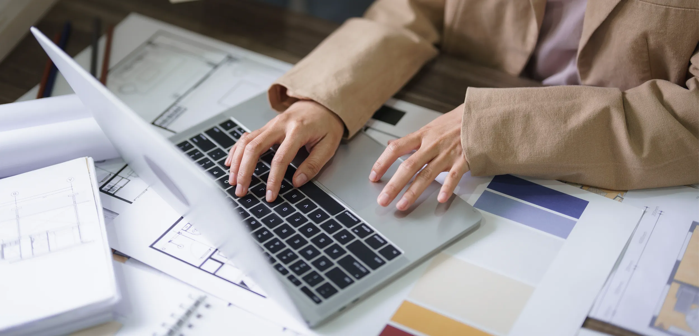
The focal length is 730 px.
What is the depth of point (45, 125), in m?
0.771
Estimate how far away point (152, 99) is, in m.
0.893
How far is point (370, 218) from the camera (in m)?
0.711
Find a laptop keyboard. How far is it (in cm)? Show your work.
Location: (296, 221)
Edges: (191, 137), (363, 276)
Apparent size = √((363 - 191)² + (276 - 137)²) = 221 px
Real size ≈ 21.0 cm
Distance from the camera = focal length · real size / apparent size = 730 · 21.0 / 221 = 69.4 cm
